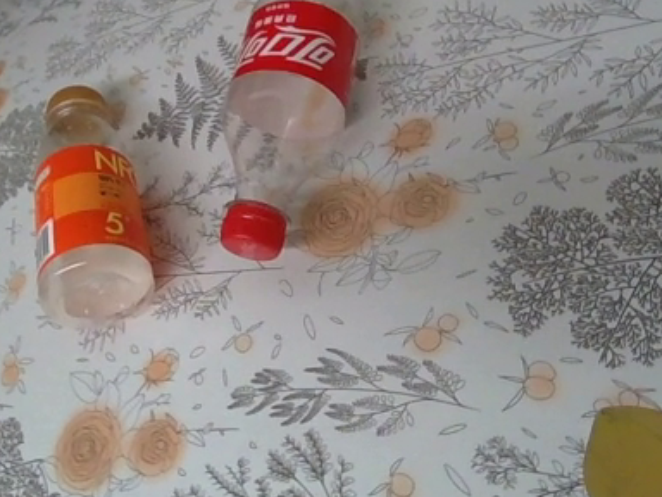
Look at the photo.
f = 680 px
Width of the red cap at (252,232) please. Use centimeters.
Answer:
Around 3.0cm across.
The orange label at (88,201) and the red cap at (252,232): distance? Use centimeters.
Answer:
The distance is about 9.1cm.
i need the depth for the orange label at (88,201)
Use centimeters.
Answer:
Estimated at 34.2cm.
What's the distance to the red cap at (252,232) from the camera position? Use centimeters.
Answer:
I'd say 30.7cm.
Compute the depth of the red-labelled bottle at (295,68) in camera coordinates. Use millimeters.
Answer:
About 324mm.
